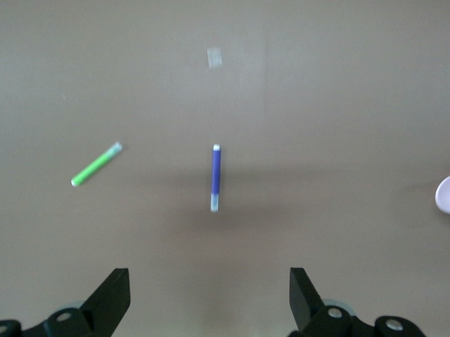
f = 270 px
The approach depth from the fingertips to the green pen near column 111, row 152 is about 38cm.
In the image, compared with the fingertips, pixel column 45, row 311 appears lower.
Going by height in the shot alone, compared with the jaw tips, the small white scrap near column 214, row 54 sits higher.
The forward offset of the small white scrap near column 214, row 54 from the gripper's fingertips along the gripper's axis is 36cm.
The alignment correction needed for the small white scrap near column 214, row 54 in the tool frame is 1cm to the left and 25cm up.
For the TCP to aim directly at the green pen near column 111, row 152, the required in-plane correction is 22cm to the left and 7cm up.
